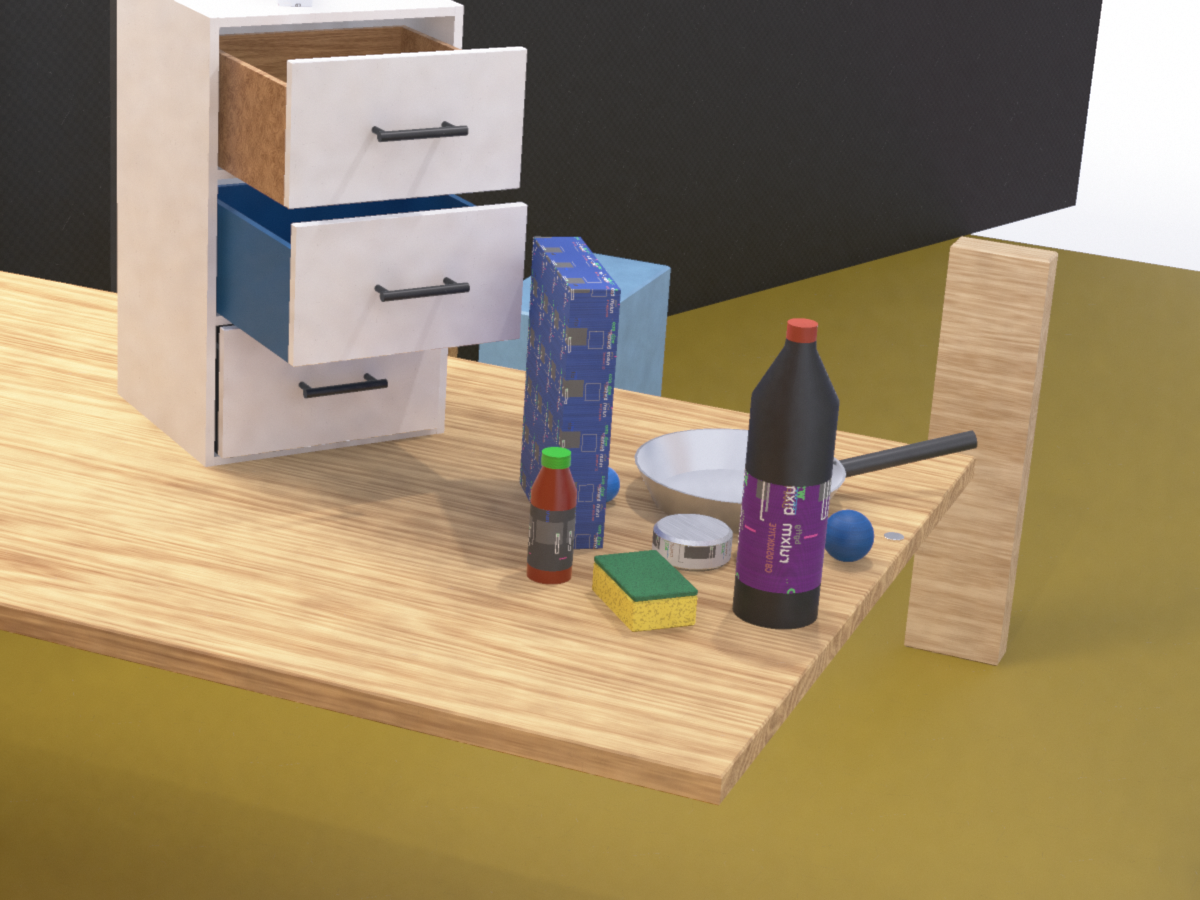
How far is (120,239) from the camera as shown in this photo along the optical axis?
3.020 m

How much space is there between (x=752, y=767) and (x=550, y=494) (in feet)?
5.144

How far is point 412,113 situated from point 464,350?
3131 mm

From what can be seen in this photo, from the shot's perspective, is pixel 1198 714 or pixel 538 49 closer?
pixel 1198 714

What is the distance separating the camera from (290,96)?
2.598 metres

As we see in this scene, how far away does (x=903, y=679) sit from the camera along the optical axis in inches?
173.91

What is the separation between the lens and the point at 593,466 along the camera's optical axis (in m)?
2.697

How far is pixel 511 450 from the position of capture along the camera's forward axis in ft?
9.841

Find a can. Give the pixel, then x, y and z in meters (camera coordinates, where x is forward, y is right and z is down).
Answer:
[693,542], at (2.678, 0.099, 0.098)

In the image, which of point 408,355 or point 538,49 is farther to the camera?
point 538,49

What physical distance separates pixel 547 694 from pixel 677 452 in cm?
62.5

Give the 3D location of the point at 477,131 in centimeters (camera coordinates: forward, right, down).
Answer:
(272.5, -13.1, -34.2)

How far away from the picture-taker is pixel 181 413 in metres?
2.926

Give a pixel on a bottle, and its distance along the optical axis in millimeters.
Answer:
(552,520), 2609 millimeters

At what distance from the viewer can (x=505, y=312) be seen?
279.8cm

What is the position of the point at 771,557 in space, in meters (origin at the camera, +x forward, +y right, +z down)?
(2.539, 0.172, 0.108)

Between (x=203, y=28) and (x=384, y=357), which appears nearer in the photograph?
(x=203, y=28)

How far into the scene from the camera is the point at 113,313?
11.129 ft

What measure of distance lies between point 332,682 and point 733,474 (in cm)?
73.0
